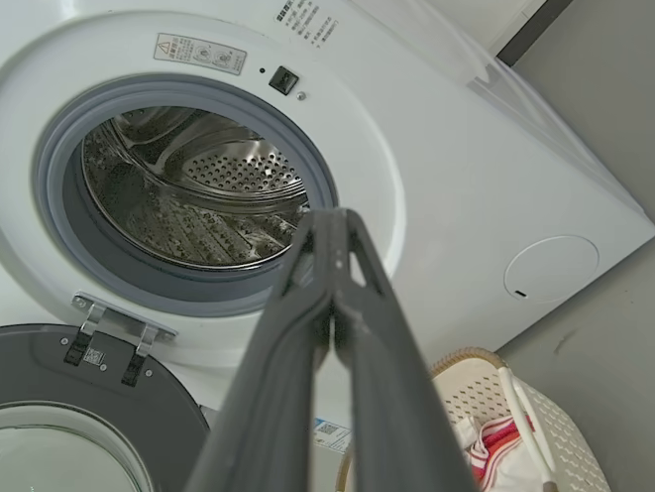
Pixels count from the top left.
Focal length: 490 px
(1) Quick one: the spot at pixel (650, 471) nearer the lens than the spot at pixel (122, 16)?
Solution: No.
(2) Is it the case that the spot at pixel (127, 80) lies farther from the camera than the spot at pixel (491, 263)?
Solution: No.
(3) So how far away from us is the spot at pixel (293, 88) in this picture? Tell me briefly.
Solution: Estimated at 46.0 cm.
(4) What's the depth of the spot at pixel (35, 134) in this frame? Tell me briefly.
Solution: 48.5 cm, roughly.
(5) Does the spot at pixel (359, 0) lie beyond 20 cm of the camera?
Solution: Yes.
